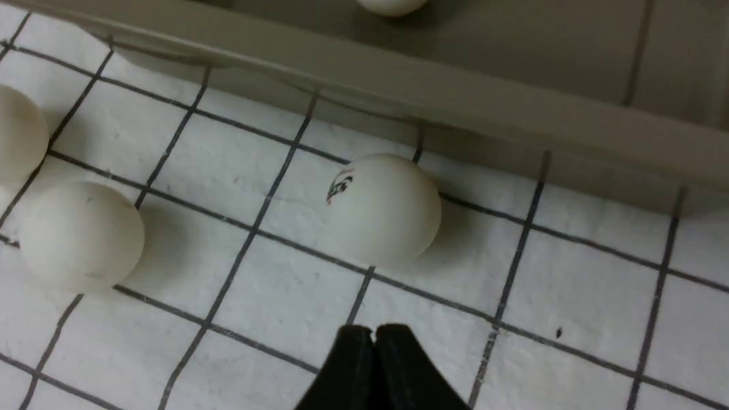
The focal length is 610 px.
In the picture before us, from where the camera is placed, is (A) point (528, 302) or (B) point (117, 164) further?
(B) point (117, 164)

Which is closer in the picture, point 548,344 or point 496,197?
point 548,344

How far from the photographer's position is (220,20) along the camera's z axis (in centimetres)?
16.6

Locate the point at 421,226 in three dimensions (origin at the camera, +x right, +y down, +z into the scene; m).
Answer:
(0.019, 0.007, 0.205)

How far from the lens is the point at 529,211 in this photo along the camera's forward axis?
23.2cm

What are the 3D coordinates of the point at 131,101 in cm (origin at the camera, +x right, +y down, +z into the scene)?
(-10.0, -4.4, 26.3)

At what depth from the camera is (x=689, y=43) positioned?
255 mm

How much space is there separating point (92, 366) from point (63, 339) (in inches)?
0.64

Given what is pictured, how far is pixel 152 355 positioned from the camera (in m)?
0.218

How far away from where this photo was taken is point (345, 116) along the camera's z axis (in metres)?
0.232

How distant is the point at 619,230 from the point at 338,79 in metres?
0.128

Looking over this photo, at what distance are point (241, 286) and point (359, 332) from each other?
0.125 m

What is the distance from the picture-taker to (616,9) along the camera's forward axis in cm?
26.4

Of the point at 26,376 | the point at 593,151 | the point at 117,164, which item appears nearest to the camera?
the point at 593,151

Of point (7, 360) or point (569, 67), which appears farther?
point (569, 67)

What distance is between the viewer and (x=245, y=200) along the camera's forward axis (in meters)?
0.241

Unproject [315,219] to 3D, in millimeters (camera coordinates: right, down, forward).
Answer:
(-19, 6, 236)

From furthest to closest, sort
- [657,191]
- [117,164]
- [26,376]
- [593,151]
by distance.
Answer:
[117,164], [26,376], [657,191], [593,151]

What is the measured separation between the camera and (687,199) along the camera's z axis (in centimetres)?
19.7

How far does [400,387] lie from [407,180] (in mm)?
120

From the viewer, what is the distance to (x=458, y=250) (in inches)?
8.96
